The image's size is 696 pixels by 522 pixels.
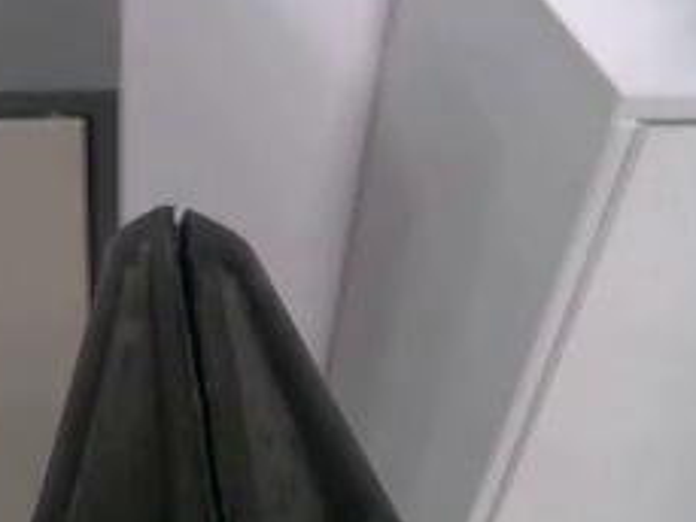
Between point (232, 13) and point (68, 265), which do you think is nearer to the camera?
point (68, 265)

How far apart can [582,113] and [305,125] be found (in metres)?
0.306

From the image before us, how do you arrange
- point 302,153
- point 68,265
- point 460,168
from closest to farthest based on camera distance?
point 68,265
point 460,168
point 302,153

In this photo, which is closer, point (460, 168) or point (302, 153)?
point (460, 168)

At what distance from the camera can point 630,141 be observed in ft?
1.254

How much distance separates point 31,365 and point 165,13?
0.959ft

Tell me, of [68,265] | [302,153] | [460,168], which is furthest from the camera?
[302,153]

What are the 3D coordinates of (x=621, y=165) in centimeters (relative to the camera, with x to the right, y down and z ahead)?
(9.2, -3.3, 38.6)

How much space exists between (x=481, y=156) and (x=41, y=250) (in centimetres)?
21.3

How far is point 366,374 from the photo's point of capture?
0.672 m

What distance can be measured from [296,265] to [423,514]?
0.249 meters

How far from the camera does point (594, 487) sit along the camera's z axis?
0.495 m

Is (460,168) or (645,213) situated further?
(460,168)

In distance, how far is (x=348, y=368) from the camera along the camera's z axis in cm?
71.7

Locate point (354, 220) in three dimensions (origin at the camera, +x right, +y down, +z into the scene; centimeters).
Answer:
(0.0, -2.7, 70.2)

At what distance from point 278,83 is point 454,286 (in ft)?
0.715

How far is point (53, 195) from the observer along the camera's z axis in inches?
13.93

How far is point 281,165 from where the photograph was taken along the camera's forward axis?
27.48 inches

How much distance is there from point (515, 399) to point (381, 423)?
7.56 inches

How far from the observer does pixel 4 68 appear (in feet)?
1.241

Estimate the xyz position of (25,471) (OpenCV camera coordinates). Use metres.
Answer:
(-0.146, 0.097, 0.433)

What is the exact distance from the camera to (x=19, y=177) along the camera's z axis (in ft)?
1.138

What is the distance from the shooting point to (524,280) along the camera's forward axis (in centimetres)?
43.8
